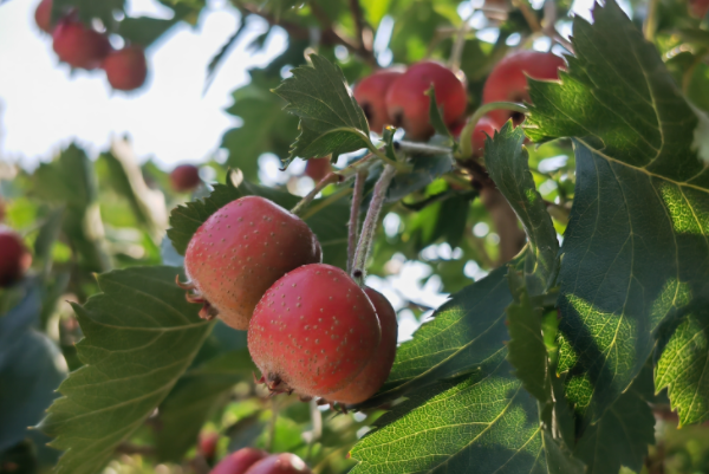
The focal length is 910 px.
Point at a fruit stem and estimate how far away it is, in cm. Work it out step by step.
Pixel: (371, 223)
Opposite edges: (355, 280), (389, 164)
Size in the image = √((389 - 355)² + (280 - 164)²) = 121 px
Physical size ≈ 2.1 cm
Depth = focal length × physical size / size in the image = 910 × 2.1 / 121 = 15.8 cm
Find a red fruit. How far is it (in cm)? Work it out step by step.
Pixel: (246, 255)
Opposite edges: (194, 300), (296, 215)
Size in the image = √((296 - 194)² + (300 - 215)²) = 133 px
Physical size ≈ 2.2 cm
Depth = focal length × physical size / size in the image = 910 × 2.2 / 133 = 15.1 cm
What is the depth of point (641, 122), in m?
0.138
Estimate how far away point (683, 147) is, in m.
0.136
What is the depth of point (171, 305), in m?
0.178
